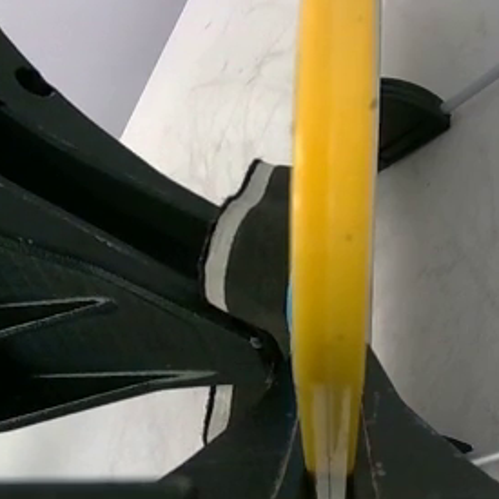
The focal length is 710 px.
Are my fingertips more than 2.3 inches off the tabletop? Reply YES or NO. YES
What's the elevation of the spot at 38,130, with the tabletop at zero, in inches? 6.1
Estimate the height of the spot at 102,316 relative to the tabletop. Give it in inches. 5.1
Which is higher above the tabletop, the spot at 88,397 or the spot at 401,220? spot at 88,397
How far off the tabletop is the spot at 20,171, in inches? 6.1
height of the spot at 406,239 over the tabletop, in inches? 0.0
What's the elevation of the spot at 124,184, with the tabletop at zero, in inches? 5.3
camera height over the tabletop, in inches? 7.0
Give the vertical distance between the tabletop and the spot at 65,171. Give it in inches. 5.8
